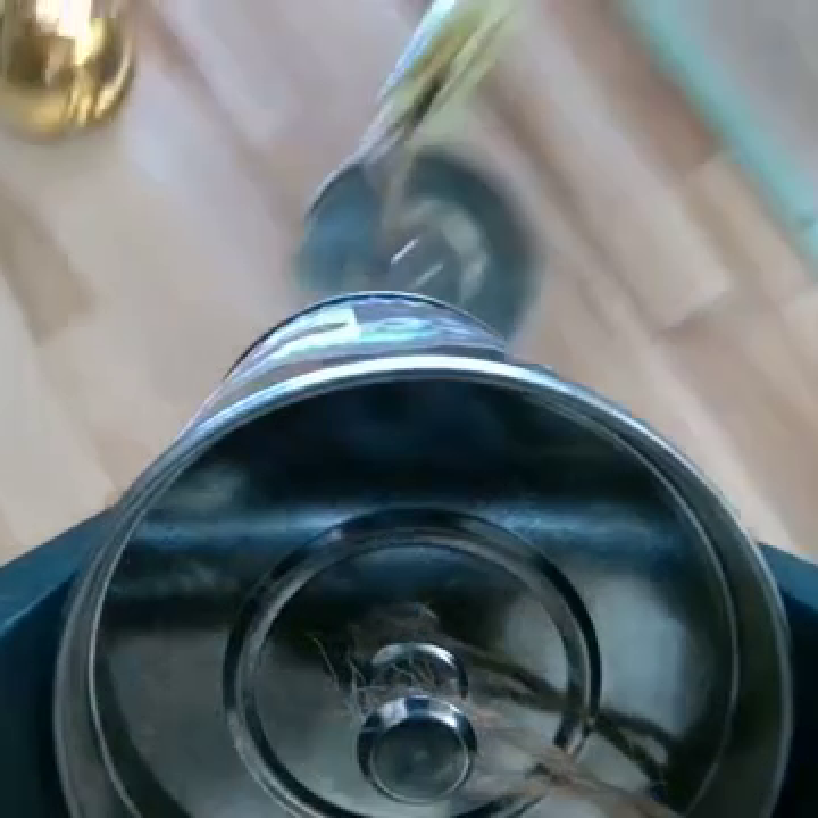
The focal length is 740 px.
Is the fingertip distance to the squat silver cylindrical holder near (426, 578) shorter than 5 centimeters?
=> yes
